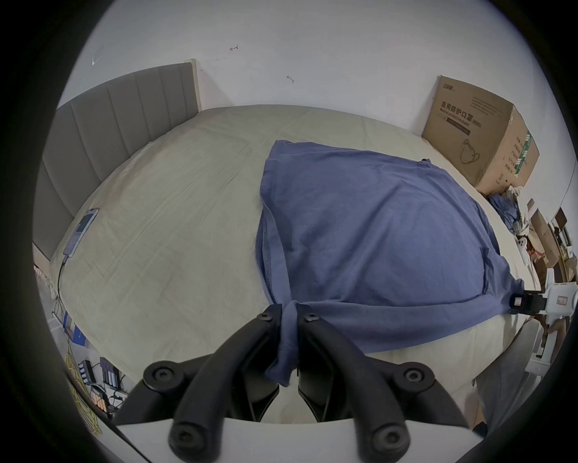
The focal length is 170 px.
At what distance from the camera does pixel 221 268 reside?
0.618 feet

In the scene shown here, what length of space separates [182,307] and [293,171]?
0.29 meters

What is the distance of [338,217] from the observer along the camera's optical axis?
246 mm

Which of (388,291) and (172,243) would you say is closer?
(388,291)

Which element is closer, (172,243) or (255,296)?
(255,296)

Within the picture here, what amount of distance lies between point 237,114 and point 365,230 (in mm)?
774

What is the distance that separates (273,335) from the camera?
3.01 inches

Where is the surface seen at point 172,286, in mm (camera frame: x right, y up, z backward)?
(-139, -64, -167)

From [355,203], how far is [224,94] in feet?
3.57

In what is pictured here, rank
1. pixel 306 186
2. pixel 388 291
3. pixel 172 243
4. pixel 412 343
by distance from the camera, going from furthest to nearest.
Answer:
1. pixel 306 186
2. pixel 172 243
3. pixel 388 291
4. pixel 412 343

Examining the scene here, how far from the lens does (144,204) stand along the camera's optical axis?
256mm

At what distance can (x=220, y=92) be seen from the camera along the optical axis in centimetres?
77.1

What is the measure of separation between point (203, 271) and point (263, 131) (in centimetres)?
46.6

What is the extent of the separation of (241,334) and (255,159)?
354 mm

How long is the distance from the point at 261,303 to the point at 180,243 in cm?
14.1

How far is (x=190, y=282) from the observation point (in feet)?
0.57

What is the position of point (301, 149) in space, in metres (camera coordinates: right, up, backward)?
(0.029, 0.199, -0.382)

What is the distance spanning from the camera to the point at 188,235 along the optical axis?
0.705 ft

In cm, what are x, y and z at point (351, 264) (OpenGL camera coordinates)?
(7.5, -3.9, -19.6)

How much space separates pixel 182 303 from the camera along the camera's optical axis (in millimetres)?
156

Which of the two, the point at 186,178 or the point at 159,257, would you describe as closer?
the point at 159,257

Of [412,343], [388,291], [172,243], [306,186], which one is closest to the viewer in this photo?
[412,343]

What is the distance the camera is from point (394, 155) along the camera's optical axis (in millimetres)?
446
